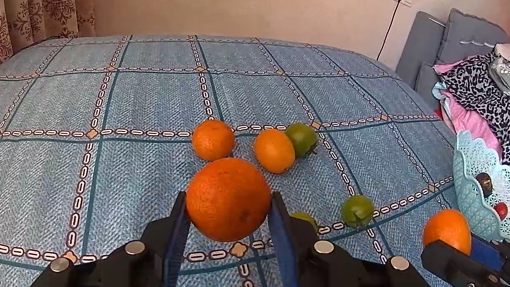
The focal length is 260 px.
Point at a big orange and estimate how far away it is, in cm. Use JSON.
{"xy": [229, 194], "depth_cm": 10.1}
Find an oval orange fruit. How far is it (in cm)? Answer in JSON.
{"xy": [272, 146], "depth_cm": 22.6}
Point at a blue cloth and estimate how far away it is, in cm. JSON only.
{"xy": [68, 148], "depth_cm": 21.3}
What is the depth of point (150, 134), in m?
0.25
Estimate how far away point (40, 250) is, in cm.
13.8
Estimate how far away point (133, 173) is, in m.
0.21
